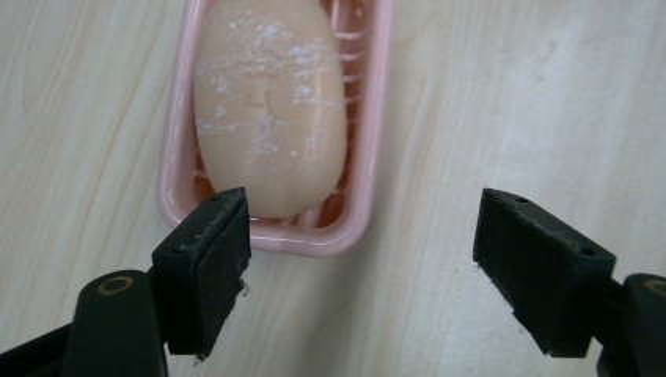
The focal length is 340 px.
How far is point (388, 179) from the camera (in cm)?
16.1
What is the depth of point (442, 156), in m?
0.16
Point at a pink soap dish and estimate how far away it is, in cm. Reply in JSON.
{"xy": [318, 233], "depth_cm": 13.0}
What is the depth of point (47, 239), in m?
0.17
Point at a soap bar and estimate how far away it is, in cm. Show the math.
Location: (269, 87)
Opposite edges: (196, 111), (345, 104)
Apparent size = sqrt((345 - 196)^2 + (111 - 104)^2) = 149 px
Physical size: about 5.6 cm
Depth = focal length * physical size / apparent size = 340 * 5.6 / 149 = 12.8 cm
